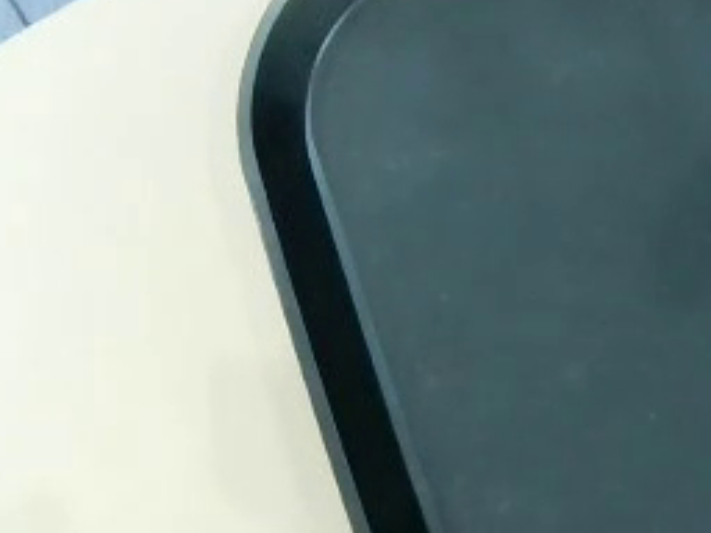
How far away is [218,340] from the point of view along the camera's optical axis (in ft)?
0.85

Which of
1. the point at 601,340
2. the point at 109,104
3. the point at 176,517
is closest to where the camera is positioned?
the point at 601,340

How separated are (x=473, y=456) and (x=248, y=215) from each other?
8.7 cm

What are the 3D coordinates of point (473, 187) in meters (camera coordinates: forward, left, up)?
(0.244, -0.028, 0.019)

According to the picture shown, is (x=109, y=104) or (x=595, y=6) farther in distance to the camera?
(x=109, y=104)

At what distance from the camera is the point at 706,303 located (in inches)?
8.69

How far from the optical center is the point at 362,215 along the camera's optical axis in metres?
0.25

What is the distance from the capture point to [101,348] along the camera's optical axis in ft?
0.88

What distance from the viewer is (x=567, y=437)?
0.735 ft

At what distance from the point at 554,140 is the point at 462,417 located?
0.07 meters

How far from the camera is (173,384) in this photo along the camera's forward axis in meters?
0.26

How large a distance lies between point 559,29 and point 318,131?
6.7cm

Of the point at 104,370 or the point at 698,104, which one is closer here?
the point at 698,104

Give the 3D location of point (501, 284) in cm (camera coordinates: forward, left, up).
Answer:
(23.6, -3.4, -0.4)

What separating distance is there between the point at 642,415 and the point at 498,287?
0.05m

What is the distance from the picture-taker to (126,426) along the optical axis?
10.33 inches

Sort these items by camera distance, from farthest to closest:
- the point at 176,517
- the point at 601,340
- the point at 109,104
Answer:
the point at 109,104
the point at 176,517
the point at 601,340

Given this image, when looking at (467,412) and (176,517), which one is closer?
(467,412)

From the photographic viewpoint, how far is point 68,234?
281mm

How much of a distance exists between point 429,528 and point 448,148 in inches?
3.64

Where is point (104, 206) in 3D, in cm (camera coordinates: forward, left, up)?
(27.9, 7.1, 1.7)

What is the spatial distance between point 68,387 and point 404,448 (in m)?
0.10

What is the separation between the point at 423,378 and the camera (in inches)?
9.34
